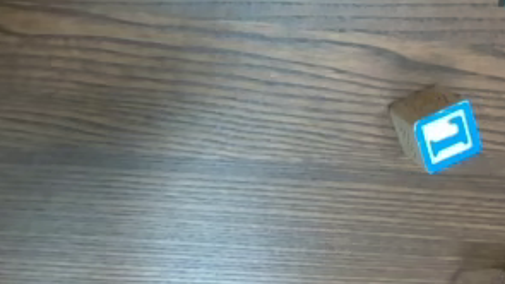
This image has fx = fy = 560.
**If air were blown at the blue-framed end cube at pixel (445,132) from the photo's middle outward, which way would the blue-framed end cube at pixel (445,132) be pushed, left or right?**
Right.

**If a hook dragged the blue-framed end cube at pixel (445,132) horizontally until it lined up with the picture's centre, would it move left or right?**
Left.

